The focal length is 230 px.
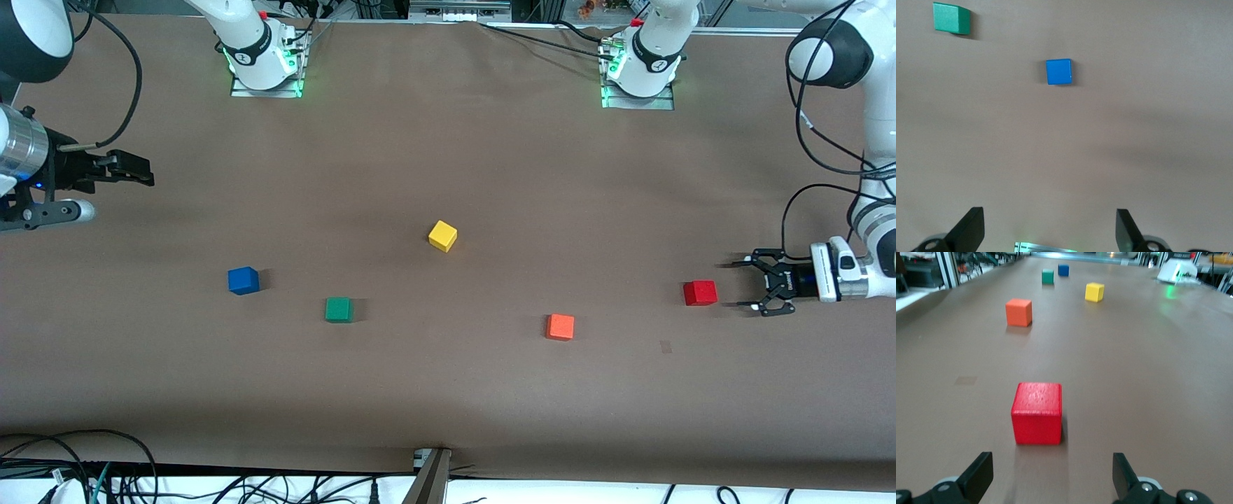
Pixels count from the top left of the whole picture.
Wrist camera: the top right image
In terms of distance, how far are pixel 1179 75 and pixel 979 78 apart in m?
0.454

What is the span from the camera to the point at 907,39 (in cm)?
50.0

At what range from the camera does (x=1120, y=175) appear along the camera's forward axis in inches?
23.22

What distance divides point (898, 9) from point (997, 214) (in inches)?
21.65

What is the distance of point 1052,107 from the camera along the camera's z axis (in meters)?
0.537

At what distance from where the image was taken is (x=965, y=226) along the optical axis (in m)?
0.122

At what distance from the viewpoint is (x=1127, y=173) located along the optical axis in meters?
0.587

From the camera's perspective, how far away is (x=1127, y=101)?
0.526 m

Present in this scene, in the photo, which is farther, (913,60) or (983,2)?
(913,60)

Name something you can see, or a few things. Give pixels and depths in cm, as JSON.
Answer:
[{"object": "blue block", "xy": [1059, 71], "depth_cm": 46.6}]

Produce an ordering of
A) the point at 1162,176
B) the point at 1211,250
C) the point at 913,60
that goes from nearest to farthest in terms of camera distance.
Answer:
1. the point at 913,60
2. the point at 1162,176
3. the point at 1211,250

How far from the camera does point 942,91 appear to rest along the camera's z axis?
53.5 centimetres

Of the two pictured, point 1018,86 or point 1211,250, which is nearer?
point 1018,86

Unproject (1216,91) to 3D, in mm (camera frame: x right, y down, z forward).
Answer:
(351, -78, 511)

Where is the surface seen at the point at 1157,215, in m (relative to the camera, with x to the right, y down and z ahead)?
(0.265, 0.256, 0.626)

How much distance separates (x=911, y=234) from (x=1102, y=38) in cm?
78.3

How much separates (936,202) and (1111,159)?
51.3cm

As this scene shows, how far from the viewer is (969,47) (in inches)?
19.71
